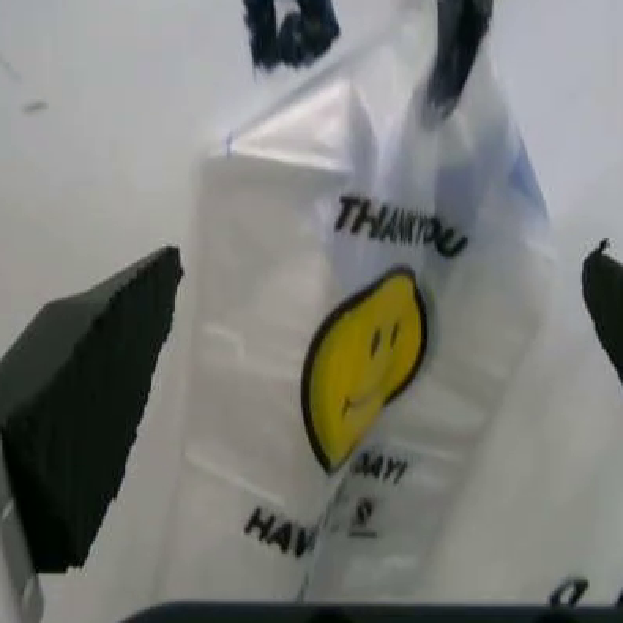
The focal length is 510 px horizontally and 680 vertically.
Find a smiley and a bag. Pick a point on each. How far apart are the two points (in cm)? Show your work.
Smiley: pixel (368, 346), depth ≈ 33.3 cm
Bag: pixel (368, 267), depth ≈ 31.8 cm
Gap in the image plane ≈ 3.8 cm
Depth gap = 33.3 − 31.8 = 1.5 cm
Total distance = √(gap in the image plane² + depth gap²) = √(3.8² + 1.5²) = 4.1 cm
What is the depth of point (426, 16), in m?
0.33
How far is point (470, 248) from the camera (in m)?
0.40
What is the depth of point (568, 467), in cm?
56.5
